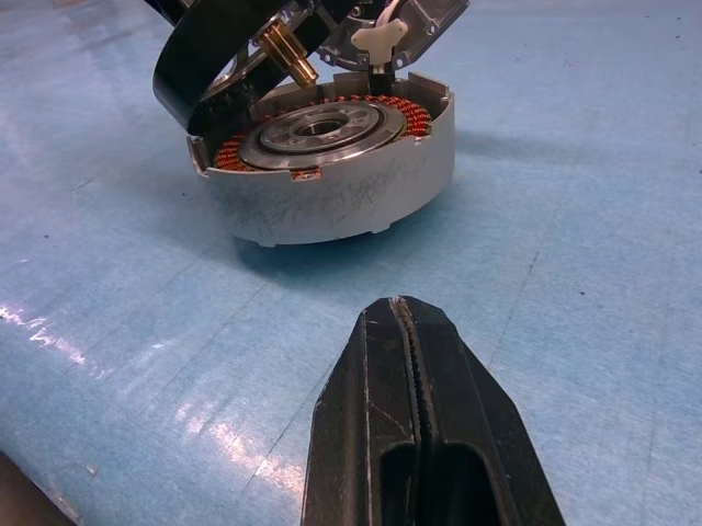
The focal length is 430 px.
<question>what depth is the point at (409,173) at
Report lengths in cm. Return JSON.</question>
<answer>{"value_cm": 13.7}</answer>
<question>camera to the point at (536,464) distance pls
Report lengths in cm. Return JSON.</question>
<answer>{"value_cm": 5.9}</answer>
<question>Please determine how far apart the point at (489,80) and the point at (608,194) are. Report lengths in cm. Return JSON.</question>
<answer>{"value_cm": 12.8}</answer>
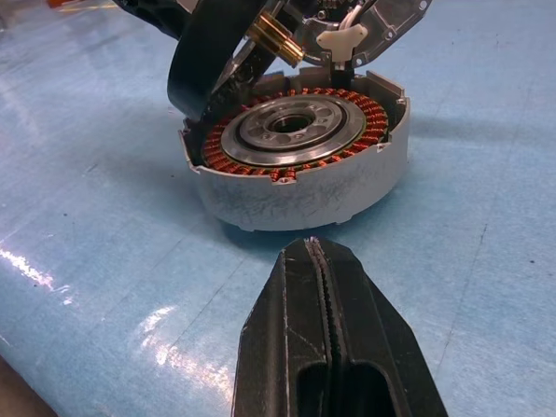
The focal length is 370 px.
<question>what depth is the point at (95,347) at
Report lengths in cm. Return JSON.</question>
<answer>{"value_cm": 13.0}</answer>
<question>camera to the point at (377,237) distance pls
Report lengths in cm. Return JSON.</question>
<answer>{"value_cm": 14.5}</answer>
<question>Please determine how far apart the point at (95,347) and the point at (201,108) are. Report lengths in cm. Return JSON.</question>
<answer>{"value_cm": 9.5}</answer>
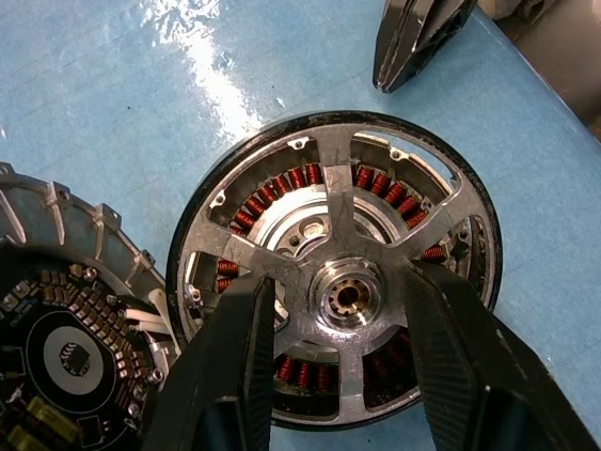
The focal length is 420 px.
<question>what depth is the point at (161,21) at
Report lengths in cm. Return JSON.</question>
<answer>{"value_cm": 21.6}</answer>
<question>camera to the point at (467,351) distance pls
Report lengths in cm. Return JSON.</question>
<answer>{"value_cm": 6.8}</answer>
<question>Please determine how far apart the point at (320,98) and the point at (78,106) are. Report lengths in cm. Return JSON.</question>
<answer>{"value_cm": 12.4}</answer>
